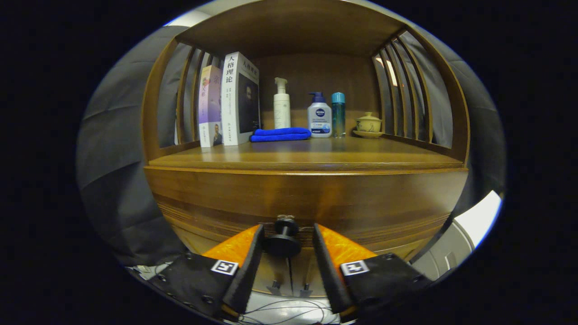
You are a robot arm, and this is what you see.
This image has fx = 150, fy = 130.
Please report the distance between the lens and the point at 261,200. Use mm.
150 mm.
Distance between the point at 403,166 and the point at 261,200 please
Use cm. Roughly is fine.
16 cm.
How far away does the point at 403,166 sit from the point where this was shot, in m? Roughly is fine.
0.13 m.
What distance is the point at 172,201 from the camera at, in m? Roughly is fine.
0.17 m.
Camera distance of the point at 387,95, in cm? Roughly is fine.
35 cm.
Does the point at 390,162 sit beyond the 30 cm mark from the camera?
No.
